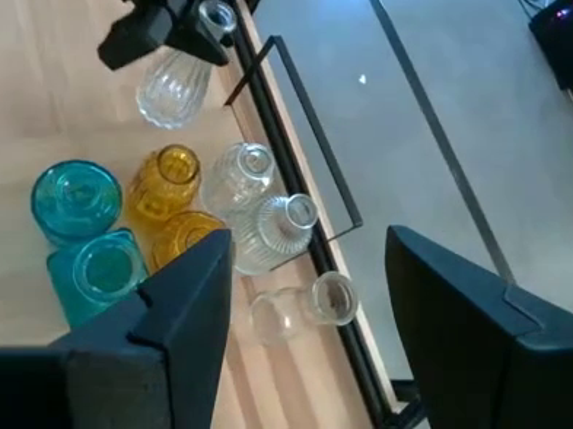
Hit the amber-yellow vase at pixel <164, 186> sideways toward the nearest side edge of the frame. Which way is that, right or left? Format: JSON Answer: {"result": "left"}
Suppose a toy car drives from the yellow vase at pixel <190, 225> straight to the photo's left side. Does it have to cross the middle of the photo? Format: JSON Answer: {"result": "no"}
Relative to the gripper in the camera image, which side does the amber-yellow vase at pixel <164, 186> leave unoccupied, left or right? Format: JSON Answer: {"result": "right"}
